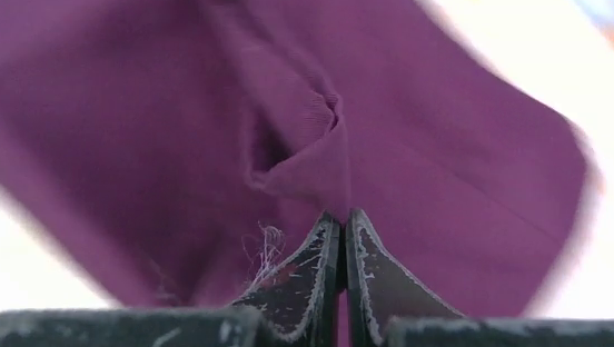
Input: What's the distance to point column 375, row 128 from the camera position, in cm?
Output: Roughly 35 cm from the viewpoint.
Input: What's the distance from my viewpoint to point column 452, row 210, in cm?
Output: That's 35 cm.
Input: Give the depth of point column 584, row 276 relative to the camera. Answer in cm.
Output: It's about 42 cm away.
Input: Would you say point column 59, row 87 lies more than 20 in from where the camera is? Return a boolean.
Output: false
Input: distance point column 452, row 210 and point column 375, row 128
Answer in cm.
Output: Looks like 8 cm.
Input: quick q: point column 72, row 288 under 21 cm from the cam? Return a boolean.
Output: false
